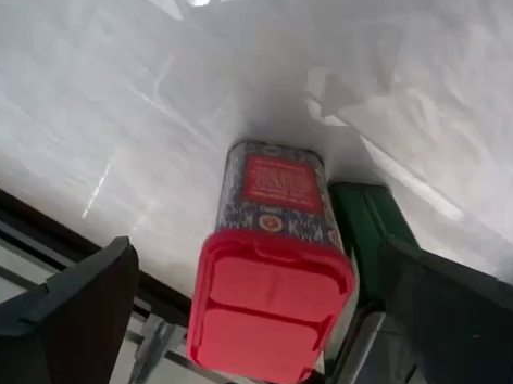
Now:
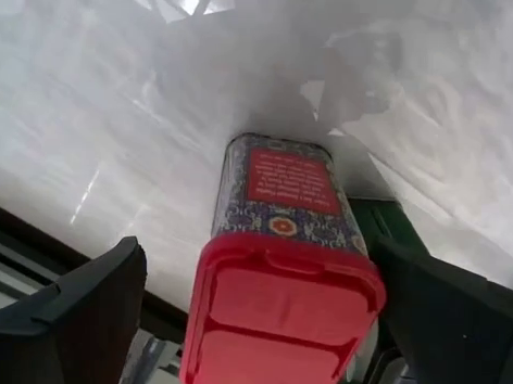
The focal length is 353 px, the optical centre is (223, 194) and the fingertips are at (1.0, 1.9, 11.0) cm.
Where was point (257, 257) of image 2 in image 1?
[247, 248]
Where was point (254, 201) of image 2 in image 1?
[248, 201]
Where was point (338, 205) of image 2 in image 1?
[320, 205]
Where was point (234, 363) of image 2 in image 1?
[232, 335]
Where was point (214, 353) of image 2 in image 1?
[215, 328]
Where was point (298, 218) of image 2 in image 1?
[284, 216]
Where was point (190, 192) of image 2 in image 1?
[197, 190]
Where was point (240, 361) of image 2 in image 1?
[237, 334]
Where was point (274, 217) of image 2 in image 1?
[264, 215]
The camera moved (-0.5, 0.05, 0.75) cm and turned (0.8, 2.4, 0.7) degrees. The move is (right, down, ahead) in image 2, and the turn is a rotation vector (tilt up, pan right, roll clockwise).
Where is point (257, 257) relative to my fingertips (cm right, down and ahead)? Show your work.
Same point in image 1: (247, 248)
Lens distortion: small
With the camera's turn undone = (247, 248) rotated by (-0.8, -2.4, -0.7) degrees = (233, 253)
Shift in x = 233 - 257 = -24 px
Pixels from centre = 233 - 223 = 10 px
Depth = (focal length * move right - pixels from centre * move ahead) / shift = (353 * (-0.5) - 10 * 0.75) / (-24) = (-176.5 - 7.5) / (-24) = -184 / (-24) = 7.7 cm
Right of the camera = (x - centre x) * depth / focal length = (257 - 223) * 7.7 / 353 = 0.7 cm
Down from the camera = (y - centre y) * depth / focal length = (257 - 194) * 7.7 / 353 = 1.4 cm
Offset = (right, down, depth) - fingertips = (0.7, 1.4, 7.7) - (1.0, 1.9, 11.0) = (-0.3, -0.5, -3.3) cm
If I closed now, would that point be between the fingertips? maybe
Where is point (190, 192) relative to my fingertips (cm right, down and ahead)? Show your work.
Same point in image 1: (197, 190)
Lens distortion: small
With the camera's turn undone = (197, 190) rotated by (-0.8, -2.4, -0.7) degrees = (182, 195)
Shift in x = 182 - 190 = -8 px, too small to triangulate
Estimated depth ~ 17.0 cm
Right of the camera = (x - centre x) * depth / focal length = (190 - 223) * 17.0 / 353 = -1.6 cm
Down from the camera = (y - centre y) * depth / focal length = (192 - 194) * 17.0 / 353 = -0.1 cm
Offset = (right, down, depth) - fingertips = (-1.6, -0.1, 17.0) - (1.0, 1.9, 11.0) = (-2.6, -2.0, 6.0) cm
If I closed now, would that point be between the fingertips? no
